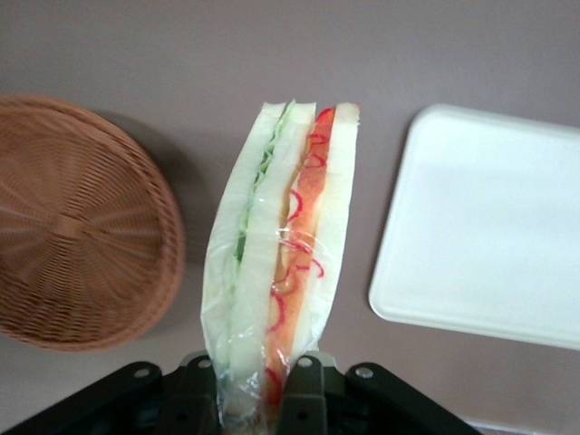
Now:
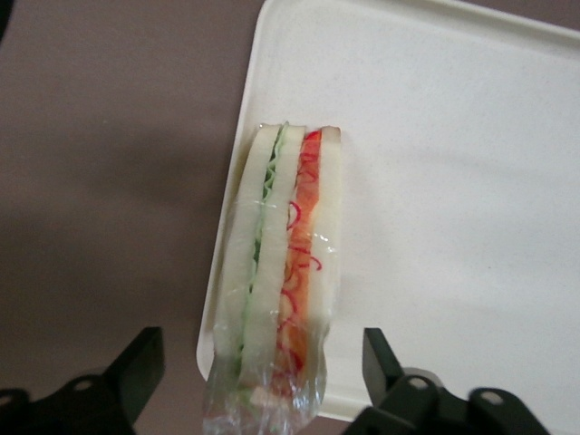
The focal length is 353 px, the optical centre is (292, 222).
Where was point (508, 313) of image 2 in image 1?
[533, 266]
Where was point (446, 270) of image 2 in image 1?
[500, 245]
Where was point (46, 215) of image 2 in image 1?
hidden
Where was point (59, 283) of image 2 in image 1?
hidden
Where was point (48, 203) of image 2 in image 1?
hidden
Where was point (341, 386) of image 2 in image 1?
[443, 311]
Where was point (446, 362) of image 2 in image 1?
[500, 295]
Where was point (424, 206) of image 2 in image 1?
[488, 213]
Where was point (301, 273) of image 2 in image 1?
moved
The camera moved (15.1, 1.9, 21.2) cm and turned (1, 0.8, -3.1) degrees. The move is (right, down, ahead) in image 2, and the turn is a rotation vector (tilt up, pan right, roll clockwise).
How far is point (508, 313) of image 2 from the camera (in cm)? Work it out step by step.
Same point in image 1: (533, 266)
Lens distortion: small
With the camera's turn undone = (533, 266) rotated by (-1, -0.8, 3.1) degrees = (524, 285)
Disparity in y = 285 − 313 = -28 px
Pixels from centre = 285 − 222 = 63 px
Depth = (focal length × move down − pixels from centre × move ahead) / disparity = (353 × 1.9 − 63 × 21.2) / (-28) = (670.7 − 1335.6) / (-28) = -664.9 / (-28) = 23.7 cm
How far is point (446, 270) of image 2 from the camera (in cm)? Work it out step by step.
Same point in image 1: (500, 245)
Lens distortion: small
With the camera's turn undone = (500, 245) rotated by (-1, -0.8, 3.1) degrees = (492, 262)
Disparity in x = 492 − 446 = 46 px
Pixels from centre = 492 − 292 = 200 px
Depth = (focal length × move right − pixels from centre × move ahead) / disparity = (353 × 15.1 − 200 × 21.2) / 46 = (5330.3 − 4240) / 46 = 1090.3 / 46 = 23.7 cm
